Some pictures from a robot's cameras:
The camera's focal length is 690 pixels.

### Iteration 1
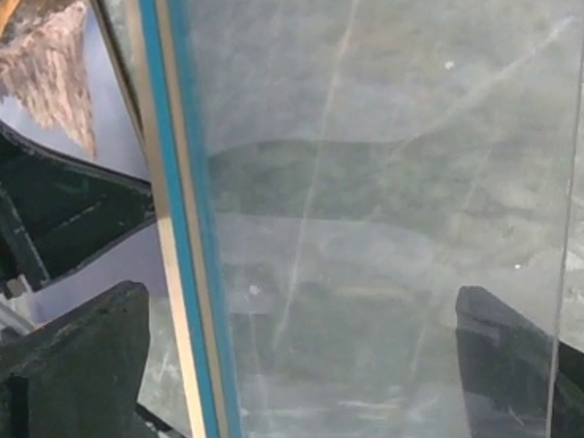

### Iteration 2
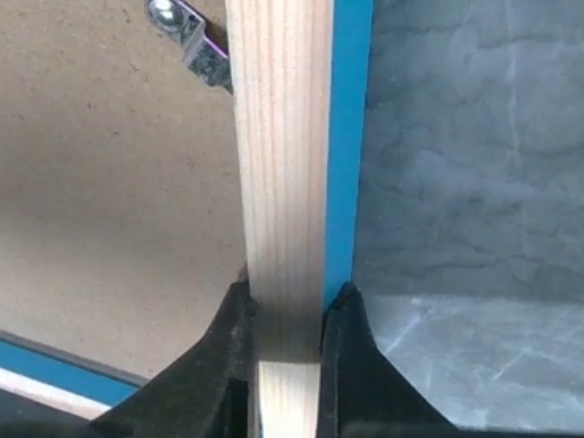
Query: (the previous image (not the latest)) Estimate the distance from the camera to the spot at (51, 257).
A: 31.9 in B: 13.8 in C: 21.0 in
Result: B
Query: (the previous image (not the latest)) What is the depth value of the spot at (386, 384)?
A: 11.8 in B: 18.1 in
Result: A
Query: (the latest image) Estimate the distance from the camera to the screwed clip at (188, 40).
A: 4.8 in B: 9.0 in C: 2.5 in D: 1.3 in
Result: A
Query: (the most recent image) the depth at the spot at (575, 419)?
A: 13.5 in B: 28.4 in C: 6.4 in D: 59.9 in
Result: C
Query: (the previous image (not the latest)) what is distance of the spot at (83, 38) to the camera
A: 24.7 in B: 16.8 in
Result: B
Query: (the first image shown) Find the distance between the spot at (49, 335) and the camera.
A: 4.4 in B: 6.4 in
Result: A
